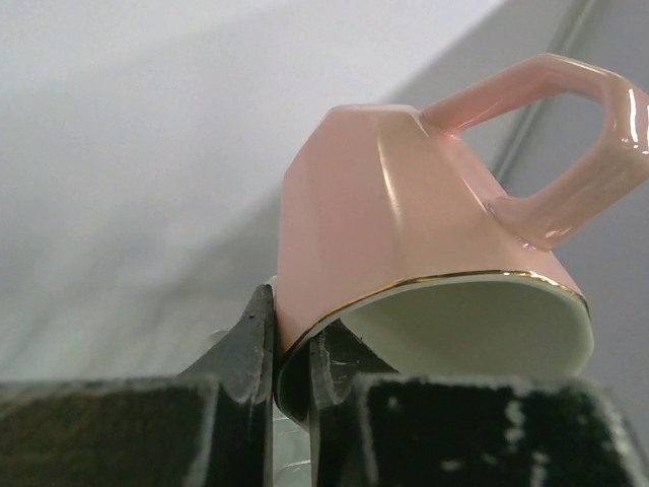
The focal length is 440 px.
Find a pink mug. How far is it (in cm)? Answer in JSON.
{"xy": [416, 259], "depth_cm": 9.7}
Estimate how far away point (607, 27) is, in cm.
71.4
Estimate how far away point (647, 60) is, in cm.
66.9
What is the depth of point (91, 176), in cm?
52.4
